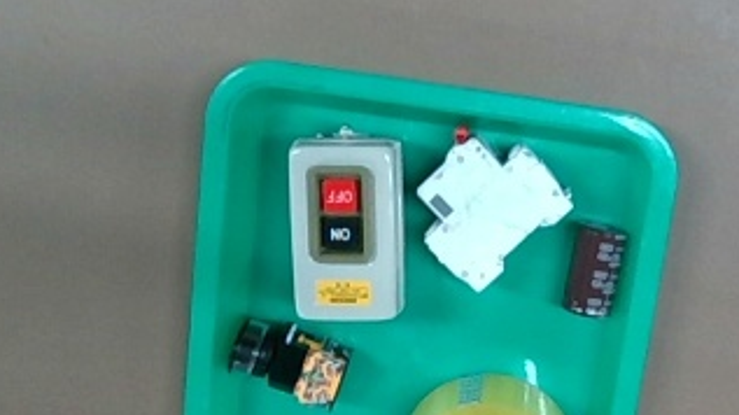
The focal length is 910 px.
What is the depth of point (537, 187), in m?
0.497
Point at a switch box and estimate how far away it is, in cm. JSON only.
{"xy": [341, 178], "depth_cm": 47.7}
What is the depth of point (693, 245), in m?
0.538
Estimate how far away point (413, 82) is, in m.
0.502
